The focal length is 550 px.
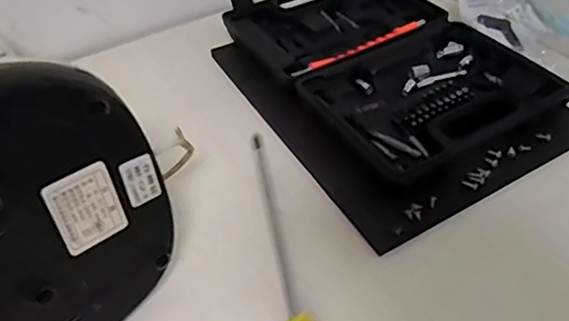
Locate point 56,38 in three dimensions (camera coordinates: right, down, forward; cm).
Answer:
(-24.8, -13.6, 64.3)

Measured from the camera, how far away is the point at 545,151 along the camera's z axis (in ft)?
1.524

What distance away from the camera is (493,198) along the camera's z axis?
44.1 cm

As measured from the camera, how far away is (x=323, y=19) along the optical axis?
632 mm

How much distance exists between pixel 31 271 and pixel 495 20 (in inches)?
20.25

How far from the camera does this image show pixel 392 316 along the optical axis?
0.380 meters

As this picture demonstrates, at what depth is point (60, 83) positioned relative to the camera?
31.0cm

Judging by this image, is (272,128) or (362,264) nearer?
(362,264)

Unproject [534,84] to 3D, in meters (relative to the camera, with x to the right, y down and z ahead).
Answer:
(0.242, -0.072, 0.507)

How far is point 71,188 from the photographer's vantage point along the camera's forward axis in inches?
13.15

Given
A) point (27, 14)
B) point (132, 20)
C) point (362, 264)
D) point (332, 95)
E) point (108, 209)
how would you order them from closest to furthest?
point (108, 209), point (362, 264), point (332, 95), point (27, 14), point (132, 20)

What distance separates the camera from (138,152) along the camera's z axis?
350mm

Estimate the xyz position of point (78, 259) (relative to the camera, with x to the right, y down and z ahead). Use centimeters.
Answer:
(-11.9, 5.8, 35.2)

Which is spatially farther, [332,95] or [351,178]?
[332,95]

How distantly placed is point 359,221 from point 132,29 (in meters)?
0.402

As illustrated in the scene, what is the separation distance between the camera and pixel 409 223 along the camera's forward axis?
0.421 metres

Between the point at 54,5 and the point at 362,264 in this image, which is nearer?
the point at 362,264

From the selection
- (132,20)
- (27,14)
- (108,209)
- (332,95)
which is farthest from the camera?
(132,20)

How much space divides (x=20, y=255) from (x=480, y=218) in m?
0.316

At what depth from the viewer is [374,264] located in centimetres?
40.7

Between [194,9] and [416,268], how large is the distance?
45.5 centimetres

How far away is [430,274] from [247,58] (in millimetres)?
322

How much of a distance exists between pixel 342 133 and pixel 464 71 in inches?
6.49
